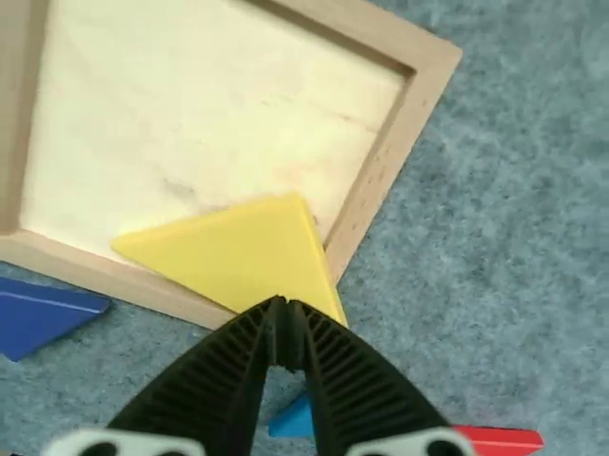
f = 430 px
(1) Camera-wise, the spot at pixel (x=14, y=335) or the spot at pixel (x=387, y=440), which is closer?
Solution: the spot at pixel (x=387, y=440)
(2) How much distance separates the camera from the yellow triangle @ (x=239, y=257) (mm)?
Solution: about 147 mm
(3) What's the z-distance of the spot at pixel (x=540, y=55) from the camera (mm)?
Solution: about 125 mm
